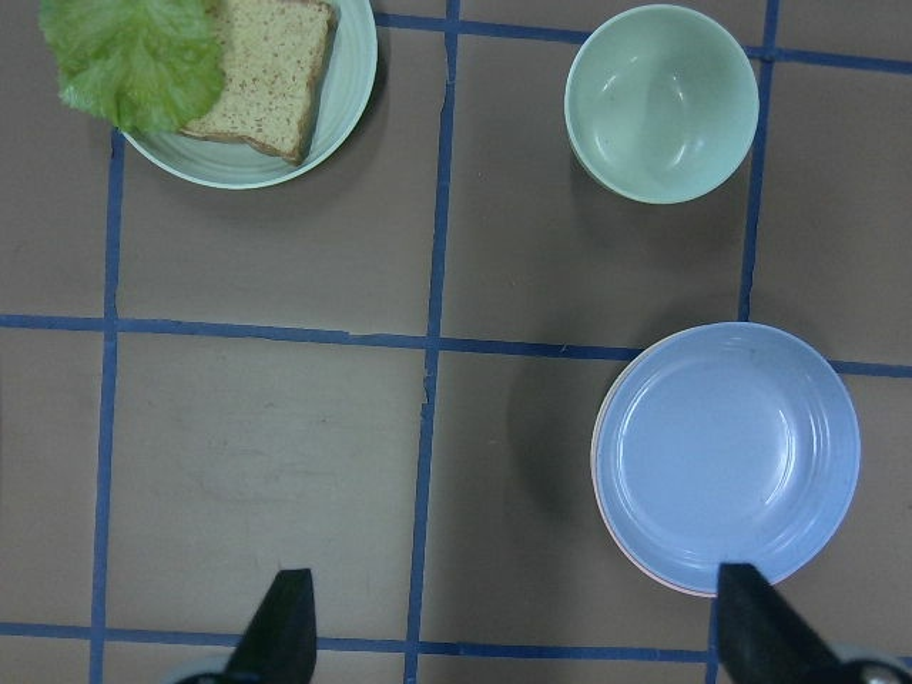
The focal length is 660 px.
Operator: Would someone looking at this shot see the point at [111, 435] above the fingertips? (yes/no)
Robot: Yes
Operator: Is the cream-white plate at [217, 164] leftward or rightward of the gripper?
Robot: Left
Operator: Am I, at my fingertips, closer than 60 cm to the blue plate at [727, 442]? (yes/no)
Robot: Yes
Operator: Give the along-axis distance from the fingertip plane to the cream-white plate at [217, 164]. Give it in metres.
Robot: About 0.339 m
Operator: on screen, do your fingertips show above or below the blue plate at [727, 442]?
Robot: Below
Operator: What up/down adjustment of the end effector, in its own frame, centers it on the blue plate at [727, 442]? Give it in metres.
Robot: Down by 0.058 m
